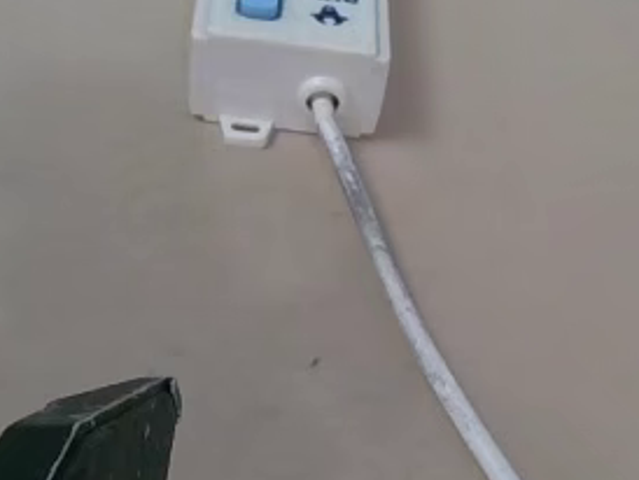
Is it more than 0.2 meters from the camera to the spot at pixel (385, 278)? Return a boolean.
=> True
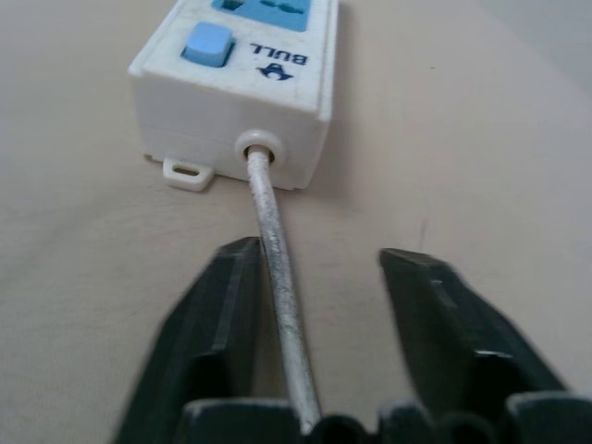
Is it more than 0.08 meters from the camera to the spot at pixel (321, 277)? Return a boolean.
=> True
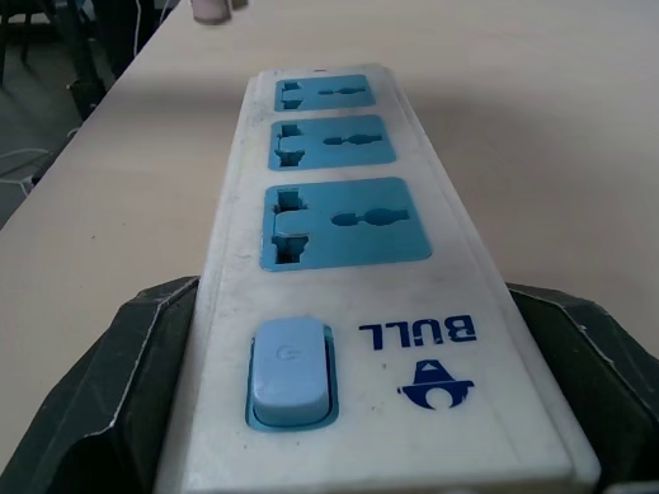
Is it more than 0.03 meters from the camera to the spot at pixel (427, 418)? Return a boolean.
=> True
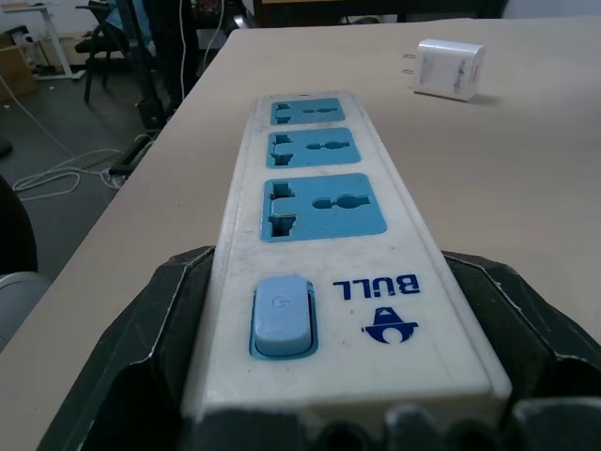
Is it more than 0.03 meters from the camera to the pale blue switch at pixel (282, 316)? Return a boolean.
=> True
